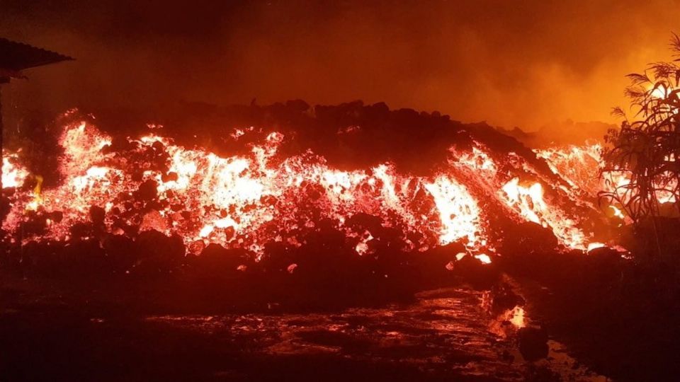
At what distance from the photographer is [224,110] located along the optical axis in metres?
22.8

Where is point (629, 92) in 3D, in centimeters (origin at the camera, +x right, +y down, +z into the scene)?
(790, -270, 1440)

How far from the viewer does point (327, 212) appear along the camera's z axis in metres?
19.2

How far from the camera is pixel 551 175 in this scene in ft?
78.8

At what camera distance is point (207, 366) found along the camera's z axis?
31.3ft

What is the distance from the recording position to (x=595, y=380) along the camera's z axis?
894 cm

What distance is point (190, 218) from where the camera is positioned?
19.1 metres

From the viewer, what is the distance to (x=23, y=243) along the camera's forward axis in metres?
18.6

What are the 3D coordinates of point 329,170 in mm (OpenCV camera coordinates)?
(-400, -786, 20531)

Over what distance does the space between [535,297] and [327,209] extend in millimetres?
7823

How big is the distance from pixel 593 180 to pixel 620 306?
16.6 m

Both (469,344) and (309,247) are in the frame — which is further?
(309,247)

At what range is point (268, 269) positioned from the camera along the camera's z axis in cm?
1680

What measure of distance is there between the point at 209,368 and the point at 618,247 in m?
16.7

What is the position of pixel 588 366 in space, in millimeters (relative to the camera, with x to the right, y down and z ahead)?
(4533, 3192, 9602)

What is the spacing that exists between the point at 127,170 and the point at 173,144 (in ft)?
6.69

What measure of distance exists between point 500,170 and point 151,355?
1681 cm

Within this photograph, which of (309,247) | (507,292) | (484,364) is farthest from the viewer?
(309,247)

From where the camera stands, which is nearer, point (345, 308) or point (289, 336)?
point (289, 336)

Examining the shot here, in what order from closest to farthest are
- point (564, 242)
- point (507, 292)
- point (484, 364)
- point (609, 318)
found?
point (484, 364) → point (609, 318) → point (507, 292) → point (564, 242)

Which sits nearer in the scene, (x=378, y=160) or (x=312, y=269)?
(x=312, y=269)

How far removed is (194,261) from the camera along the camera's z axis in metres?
17.1

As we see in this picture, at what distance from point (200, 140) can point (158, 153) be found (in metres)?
1.70
